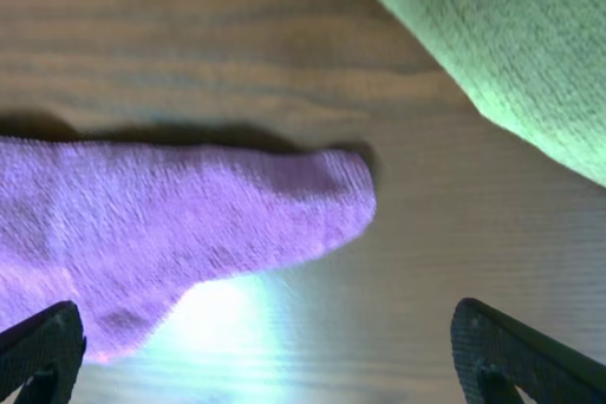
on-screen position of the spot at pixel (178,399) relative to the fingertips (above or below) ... below
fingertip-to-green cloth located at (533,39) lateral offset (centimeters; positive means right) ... +11.5
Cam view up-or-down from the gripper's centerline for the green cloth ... up
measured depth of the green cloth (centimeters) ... 16.1
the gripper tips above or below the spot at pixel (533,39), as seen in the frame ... below
